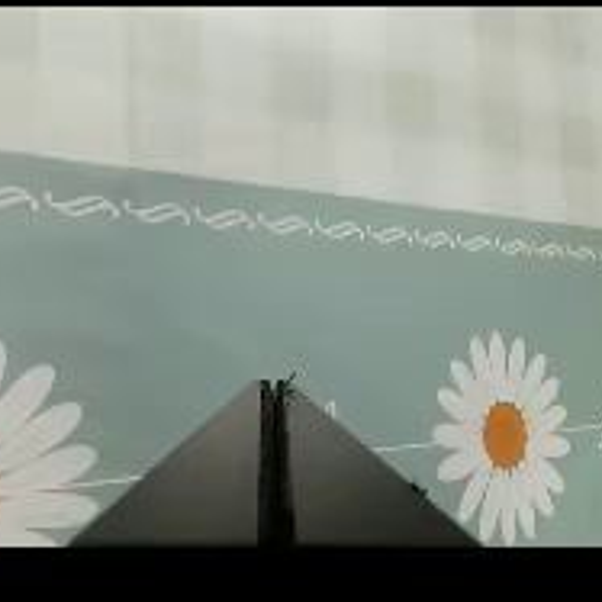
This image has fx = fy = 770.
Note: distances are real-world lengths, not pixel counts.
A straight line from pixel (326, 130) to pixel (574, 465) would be 267 mm long.
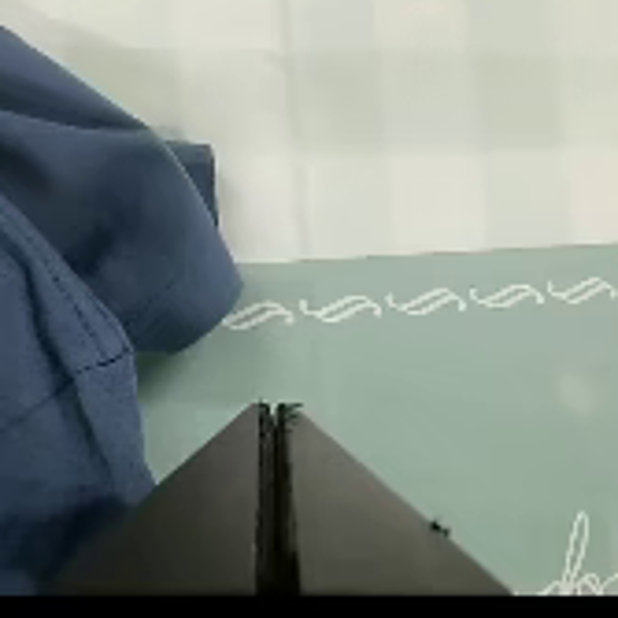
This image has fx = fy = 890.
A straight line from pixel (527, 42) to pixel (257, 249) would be 143 mm long.
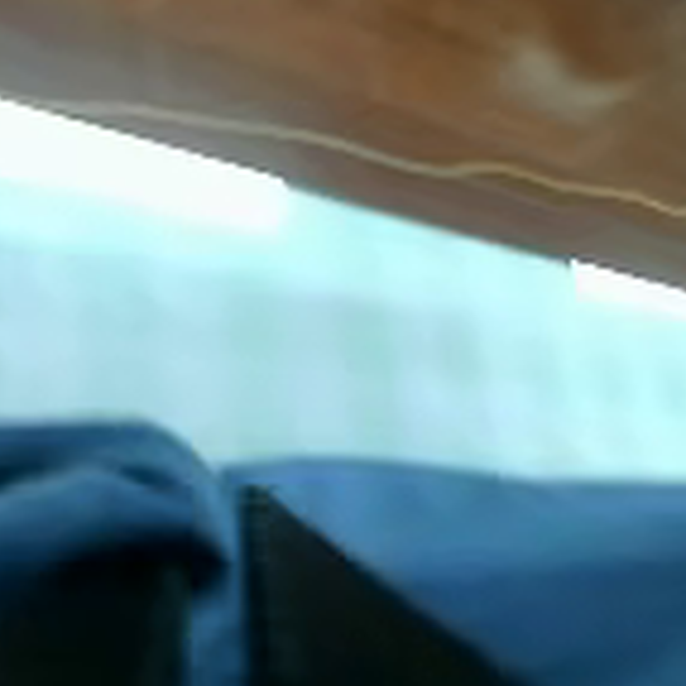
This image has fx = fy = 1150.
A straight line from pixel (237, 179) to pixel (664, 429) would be 357 mm long.
